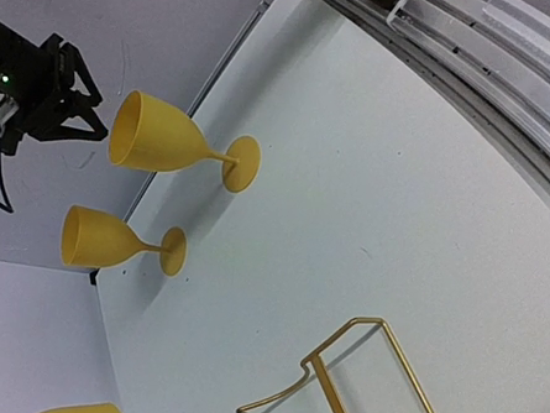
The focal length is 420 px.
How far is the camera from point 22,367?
625 mm

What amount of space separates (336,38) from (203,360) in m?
0.434

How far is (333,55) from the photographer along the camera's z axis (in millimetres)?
462

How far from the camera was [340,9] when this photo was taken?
462 millimetres

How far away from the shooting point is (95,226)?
0.506 m

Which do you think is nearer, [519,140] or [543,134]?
[543,134]

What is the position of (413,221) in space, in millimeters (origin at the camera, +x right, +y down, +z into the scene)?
(120, 12, 352)

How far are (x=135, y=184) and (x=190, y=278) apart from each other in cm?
28.3

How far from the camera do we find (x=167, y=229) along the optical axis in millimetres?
652

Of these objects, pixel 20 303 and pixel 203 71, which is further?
pixel 20 303

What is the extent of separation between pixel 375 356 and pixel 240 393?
0.629 feet

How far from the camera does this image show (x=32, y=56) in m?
0.336

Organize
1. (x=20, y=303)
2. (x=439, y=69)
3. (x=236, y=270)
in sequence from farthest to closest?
(x=20, y=303) → (x=236, y=270) → (x=439, y=69)

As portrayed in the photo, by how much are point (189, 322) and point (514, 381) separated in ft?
1.400

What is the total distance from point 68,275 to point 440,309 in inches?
31.53

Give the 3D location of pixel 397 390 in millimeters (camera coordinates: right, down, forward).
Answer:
(107, 154, 326)

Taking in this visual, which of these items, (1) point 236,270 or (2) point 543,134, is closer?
(2) point 543,134

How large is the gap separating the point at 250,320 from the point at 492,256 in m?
0.282

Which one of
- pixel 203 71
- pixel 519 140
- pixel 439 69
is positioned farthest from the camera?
pixel 203 71

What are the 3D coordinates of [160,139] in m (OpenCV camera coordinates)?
(-0.119, -0.071, 0.424)

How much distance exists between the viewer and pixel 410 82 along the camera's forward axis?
0.379 metres

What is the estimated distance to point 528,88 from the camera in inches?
11.14

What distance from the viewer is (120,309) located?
28.68 inches
